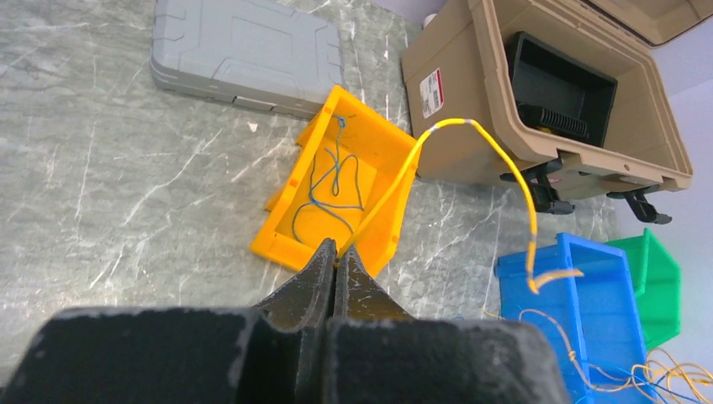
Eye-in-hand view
Prompt: Depth check: is the orange bin at column 378, row 151 in front of pixel column 621, row 120 from the camera's point of view? Return a boolean.
Response: true

Prompt: Depth check: is pixel column 477, row 243 in front of pixel column 679, row 38 from the camera's point of view? Return a boolean.
Response: true

Prompt: Depth check: is pixel column 445, row 34 in front of pixel column 372, row 229 from the camera's point of view? Return a boolean.
Response: false

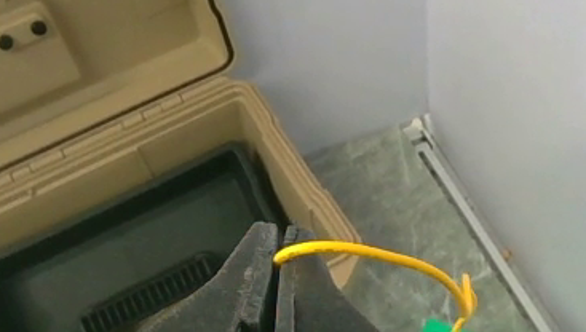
Prompt: Depth check: is pixel column 546, row 286 in front of pixel column 439, row 141 from the camera's point of view? Return a boolean.
Response: true

